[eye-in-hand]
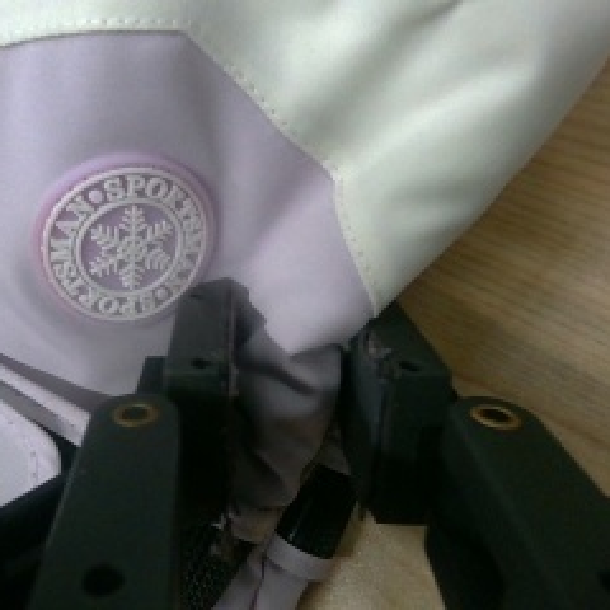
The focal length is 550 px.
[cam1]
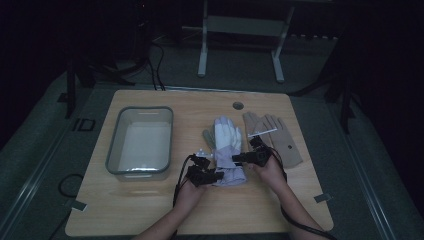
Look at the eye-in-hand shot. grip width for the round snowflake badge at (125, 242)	0.027 meters.
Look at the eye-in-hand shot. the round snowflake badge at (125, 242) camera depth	0.088 meters.
